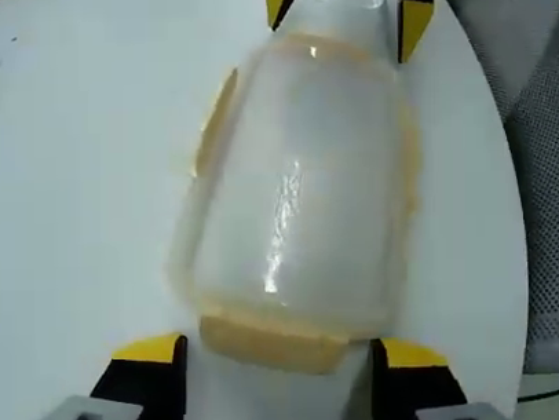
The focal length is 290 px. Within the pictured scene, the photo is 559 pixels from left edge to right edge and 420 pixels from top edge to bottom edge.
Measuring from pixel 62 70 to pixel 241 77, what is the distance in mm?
187

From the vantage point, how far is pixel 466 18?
0.25 m

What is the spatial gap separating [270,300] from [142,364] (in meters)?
0.07

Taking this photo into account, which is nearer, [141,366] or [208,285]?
[141,366]

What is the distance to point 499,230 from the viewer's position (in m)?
0.14

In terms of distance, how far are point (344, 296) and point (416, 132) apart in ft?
0.37

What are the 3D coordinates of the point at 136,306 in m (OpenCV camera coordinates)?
(-0.072, 0.049, 0.130)

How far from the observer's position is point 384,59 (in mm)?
190

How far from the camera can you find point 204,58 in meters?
0.19

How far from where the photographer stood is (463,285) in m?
0.13

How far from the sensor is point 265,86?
0.18 m

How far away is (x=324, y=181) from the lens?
15.1 centimetres

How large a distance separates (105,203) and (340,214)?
0.13 m

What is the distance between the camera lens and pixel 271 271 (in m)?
0.13

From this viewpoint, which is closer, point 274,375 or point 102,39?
point 274,375

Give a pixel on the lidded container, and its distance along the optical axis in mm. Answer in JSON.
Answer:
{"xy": [298, 194], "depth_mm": 148}

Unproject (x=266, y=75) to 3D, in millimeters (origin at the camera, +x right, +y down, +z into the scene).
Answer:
(-9, -90, 180)

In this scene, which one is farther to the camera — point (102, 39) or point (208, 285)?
point (102, 39)
